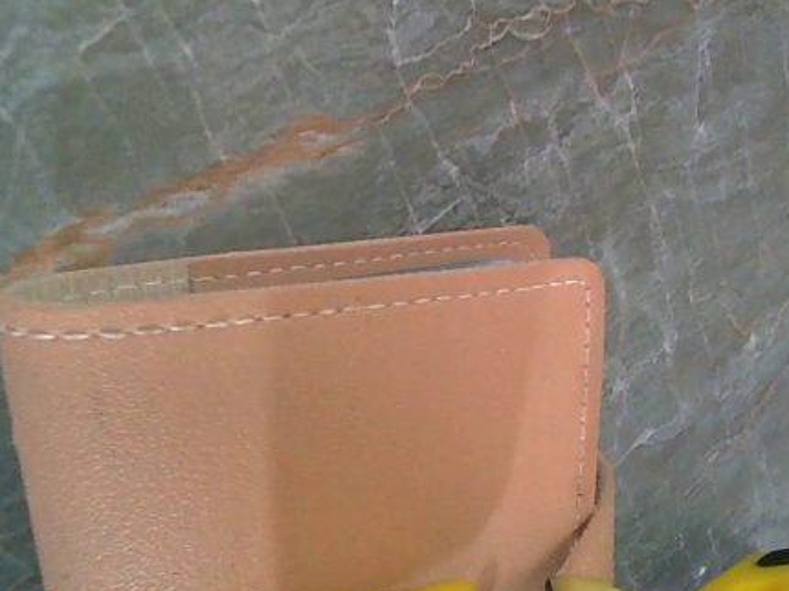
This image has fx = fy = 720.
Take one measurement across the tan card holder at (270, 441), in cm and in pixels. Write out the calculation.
Actual span ≈ 7.4 cm
Edges: (39, 552), (609, 500)
Apparent span = √((609 − 39)² + (552 − 500)²) = 572 px
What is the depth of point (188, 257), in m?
0.090
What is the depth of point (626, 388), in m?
0.155
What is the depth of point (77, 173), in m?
0.080
